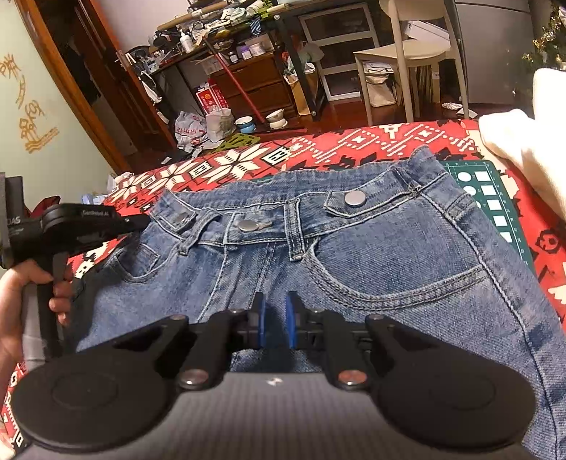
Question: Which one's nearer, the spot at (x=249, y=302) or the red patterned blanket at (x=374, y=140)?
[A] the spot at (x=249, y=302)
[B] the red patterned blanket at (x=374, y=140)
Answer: A

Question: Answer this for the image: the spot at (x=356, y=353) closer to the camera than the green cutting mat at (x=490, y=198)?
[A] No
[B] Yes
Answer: B

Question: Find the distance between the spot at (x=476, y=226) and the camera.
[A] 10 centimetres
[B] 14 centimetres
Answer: B

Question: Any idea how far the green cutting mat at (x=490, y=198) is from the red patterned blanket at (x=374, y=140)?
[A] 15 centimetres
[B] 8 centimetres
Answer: A

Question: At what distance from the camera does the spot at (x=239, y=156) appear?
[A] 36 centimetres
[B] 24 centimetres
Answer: A

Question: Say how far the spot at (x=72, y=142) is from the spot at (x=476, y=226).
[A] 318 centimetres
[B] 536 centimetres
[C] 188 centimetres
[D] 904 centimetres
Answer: C

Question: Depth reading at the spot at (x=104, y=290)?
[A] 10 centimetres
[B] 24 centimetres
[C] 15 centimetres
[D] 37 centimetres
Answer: B

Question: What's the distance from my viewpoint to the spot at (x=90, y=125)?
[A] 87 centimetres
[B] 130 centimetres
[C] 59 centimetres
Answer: B

